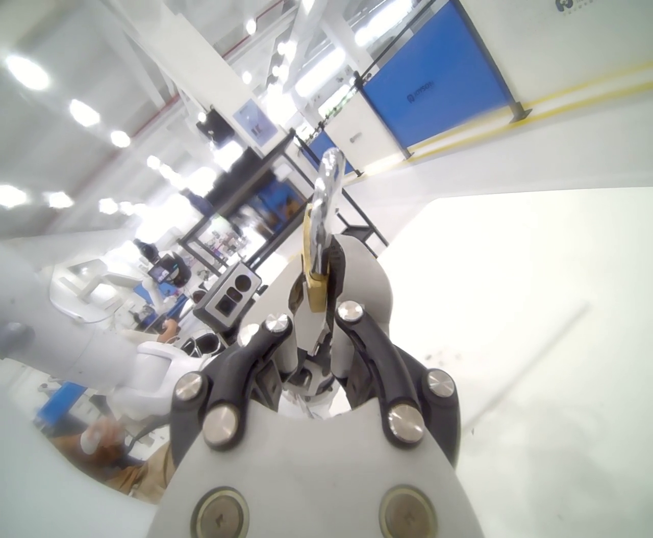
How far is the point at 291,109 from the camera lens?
4.795 meters

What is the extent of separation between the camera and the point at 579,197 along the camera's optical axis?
1.271 ft

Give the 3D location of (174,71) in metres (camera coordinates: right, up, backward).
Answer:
(-1.320, 1.725, -2.151)

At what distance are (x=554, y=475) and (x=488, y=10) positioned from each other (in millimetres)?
2521

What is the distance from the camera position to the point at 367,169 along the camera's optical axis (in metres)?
4.180

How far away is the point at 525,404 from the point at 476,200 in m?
0.473

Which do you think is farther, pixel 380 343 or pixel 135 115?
pixel 135 115

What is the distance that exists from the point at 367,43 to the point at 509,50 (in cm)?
307.7

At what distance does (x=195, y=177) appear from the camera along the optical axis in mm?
4610

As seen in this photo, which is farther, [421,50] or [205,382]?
[421,50]

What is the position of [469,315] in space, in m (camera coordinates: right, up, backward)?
(0.247, -0.092, -0.394)

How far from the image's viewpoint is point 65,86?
2383mm

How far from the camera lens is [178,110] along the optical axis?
3.890 metres

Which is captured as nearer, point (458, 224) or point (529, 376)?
point (529, 376)

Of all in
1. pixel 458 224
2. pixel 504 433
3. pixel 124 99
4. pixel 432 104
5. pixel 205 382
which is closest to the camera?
pixel 205 382

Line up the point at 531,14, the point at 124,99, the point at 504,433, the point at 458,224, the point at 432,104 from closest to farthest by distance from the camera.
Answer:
the point at 504,433
the point at 458,224
the point at 531,14
the point at 432,104
the point at 124,99

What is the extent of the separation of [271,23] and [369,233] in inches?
174.54

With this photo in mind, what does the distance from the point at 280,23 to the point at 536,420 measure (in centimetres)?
542.3

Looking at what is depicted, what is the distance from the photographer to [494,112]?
82.37 inches

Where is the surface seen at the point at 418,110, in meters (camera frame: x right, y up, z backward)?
(1.097, 1.644, -2.639)

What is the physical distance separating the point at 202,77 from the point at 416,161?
2419 millimetres

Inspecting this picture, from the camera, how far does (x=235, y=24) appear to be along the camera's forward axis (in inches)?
131.82

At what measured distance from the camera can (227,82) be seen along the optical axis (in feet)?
7.445
